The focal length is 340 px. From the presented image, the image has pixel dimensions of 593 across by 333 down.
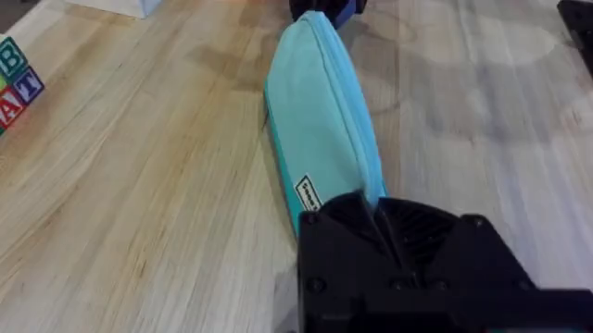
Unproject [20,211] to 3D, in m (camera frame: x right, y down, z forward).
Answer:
(-0.217, 0.033, 0.268)

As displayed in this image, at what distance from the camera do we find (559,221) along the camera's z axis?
29.6 centimetres

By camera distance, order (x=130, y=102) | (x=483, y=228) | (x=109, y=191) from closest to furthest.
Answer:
(x=483, y=228) → (x=109, y=191) → (x=130, y=102)

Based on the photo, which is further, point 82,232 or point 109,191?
point 109,191

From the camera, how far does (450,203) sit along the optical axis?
0.30m

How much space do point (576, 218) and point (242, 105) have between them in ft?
1.07

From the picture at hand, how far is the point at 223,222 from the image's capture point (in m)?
0.27

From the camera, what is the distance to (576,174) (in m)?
0.33

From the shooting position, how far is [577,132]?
1.174ft

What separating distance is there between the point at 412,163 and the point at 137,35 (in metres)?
0.34

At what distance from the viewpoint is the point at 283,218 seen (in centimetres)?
27.9

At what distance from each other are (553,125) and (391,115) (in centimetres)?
17.7

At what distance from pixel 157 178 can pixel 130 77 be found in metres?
0.14

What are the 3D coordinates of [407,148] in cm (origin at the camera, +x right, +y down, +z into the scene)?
(11.1, -2.1, 33.0)

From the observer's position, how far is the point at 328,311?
0.320ft

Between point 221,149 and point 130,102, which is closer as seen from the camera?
point 221,149

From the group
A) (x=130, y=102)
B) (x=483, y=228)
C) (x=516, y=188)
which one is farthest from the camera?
(x=130, y=102)

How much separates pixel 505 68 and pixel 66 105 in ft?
1.61

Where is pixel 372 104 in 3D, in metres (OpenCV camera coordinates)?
(0.085, -0.070, 0.362)

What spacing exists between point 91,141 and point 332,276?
28.7 centimetres

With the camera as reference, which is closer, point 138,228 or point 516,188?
point 138,228

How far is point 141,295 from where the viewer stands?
0.785 feet

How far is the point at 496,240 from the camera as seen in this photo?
0.399 feet
